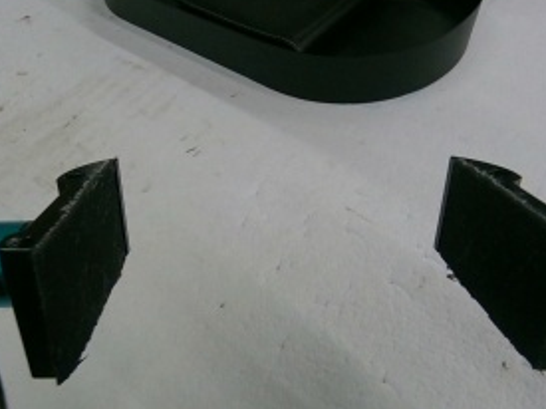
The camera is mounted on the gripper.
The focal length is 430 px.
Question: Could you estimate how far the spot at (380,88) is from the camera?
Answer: 229 mm.

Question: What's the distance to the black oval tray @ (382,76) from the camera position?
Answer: 223 mm.

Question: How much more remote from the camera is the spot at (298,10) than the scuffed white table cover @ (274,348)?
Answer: 108 mm.

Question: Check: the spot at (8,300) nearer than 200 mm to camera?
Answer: Yes.

